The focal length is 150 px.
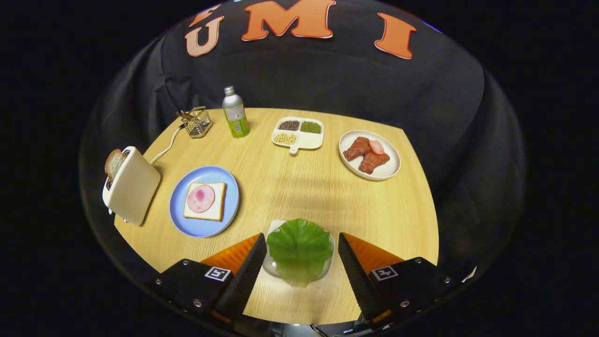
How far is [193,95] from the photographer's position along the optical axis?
2.276 feet

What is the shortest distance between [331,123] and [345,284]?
57.8 cm

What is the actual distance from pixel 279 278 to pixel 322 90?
27.41 inches

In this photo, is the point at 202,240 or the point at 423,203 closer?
the point at 202,240

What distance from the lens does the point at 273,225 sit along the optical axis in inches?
12.00

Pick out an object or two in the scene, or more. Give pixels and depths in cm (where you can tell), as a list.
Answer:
- green label (235, 113): 38.7 cm
- small wire basket (197, 121)
- white round plate (388, 171): 41.0 cm
- light wooden round table (299, 186): 37.2 cm
- white cord (171, 143)
- white divided dish (298, 133): 48.2 cm

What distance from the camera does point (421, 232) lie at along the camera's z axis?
29.4 cm

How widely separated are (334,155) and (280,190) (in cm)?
19.7

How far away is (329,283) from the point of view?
0.23 m

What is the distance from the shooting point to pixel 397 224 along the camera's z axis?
31.2 cm

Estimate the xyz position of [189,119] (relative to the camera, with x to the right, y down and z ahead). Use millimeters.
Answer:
(-388, -214, 380)

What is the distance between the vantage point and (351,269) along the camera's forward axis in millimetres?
92

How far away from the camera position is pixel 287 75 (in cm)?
48.9

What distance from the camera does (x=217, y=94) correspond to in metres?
0.66

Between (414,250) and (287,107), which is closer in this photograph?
(414,250)

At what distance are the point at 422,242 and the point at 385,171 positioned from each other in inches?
10.63

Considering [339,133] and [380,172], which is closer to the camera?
[380,172]

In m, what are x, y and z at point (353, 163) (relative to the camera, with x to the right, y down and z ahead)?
(0.142, -0.036, 0.425)
